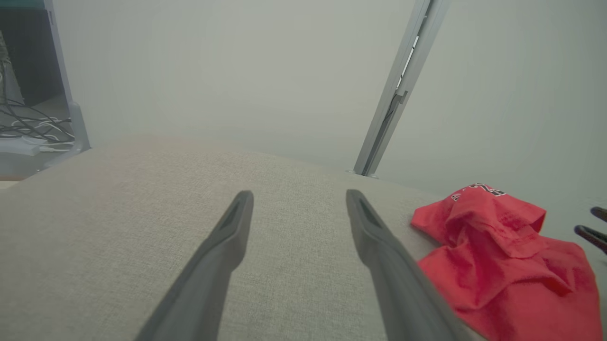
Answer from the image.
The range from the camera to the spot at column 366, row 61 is 601 millimeters.
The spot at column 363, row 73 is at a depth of 614 millimeters.
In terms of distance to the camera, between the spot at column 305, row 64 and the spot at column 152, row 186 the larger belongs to the spot at column 305, row 64.
